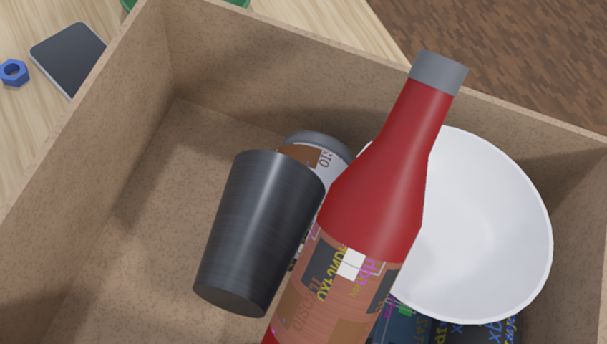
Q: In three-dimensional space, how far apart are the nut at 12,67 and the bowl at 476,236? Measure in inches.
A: about 19.7 inches
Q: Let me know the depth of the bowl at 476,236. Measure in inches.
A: about 16.7 inches
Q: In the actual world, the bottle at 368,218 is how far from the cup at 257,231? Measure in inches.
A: about 4.0 inches
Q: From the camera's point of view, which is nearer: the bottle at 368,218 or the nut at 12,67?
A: the bottle
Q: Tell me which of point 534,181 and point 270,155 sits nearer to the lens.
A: point 270,155
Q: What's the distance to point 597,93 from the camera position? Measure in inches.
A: about 57.6 inches
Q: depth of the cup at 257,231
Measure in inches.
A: about 14.6 inches
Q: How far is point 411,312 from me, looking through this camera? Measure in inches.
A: about 17.4 inches
